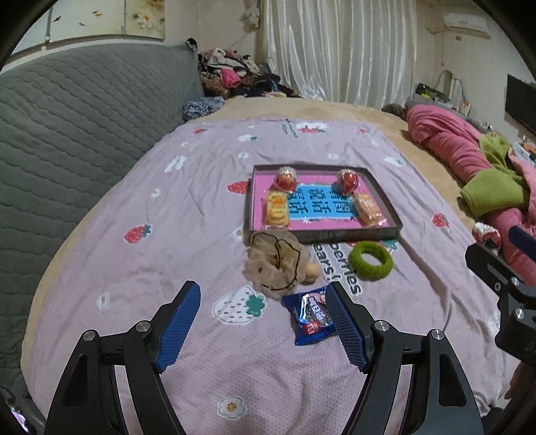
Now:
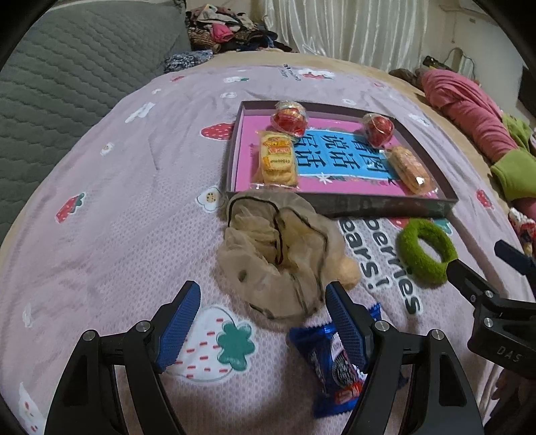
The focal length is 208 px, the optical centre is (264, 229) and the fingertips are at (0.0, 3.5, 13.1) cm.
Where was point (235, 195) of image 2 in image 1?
[254, 232]
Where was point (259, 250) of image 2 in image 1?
[268, 259]
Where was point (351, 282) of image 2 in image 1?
[314, 274]
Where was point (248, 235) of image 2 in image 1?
[263, 252]
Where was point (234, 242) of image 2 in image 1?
[255, 255]
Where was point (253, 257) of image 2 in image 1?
[265, 262]
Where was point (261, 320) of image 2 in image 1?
[268, 292]
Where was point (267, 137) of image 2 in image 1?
[271, 196]
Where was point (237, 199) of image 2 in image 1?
[256, 234]
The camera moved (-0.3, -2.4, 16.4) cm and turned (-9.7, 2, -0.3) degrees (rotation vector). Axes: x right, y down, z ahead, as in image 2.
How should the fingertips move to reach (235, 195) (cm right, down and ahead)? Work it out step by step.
Match in image 1: (254, 232)
Lens distortion: small
With the camera's turn undone = (254, 232) rotated by (9.7, -2, 0.3) degrees = (247, 196)
Shift in x = 247 - 235 = 12 px
Pixels from centre = 247 - 264 = -17 px
Depth = (focal length · move right - pixels from centre · move ahead) / shift = (208 · (-0.3) - (-17) · 16.4) / 12 = (-62.4 - (-278.8)) / 12 = 216.4 / 12 = 18.0 cm
Right of the camera = (x - centre x) · depth / focal length = (235 - 264) · 18.0 / 208 = -2.5 cm
Down from the camera = (y - centre y) · depth / focal length = (195 - 229) · 18.0 / 208 = -2.9 cm
Offset = (right, down, depth) - fingertips = (-2.5, -2.9, 18.0) - (0.0, 3.5, 13.1) = (-2.5, -6.4, 4.9) cm
Is that point where the fingertips would close? no
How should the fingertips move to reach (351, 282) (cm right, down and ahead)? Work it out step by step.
Match in image 1: (314, 274)
Lens distortion: too large to triangulate
Depth ≈ 14.4 cm
Right of the camera ≈ 6.6 cm
Down from the camera ≈ 4.0 cm
Offset = (right, down, depth) - fingertips = (6.6, 4.0, 14.4) - (0.0, 3.5, 13.1) = (6.6, 0.5, 1.3) cm
Is that point where the fingertips would close? no
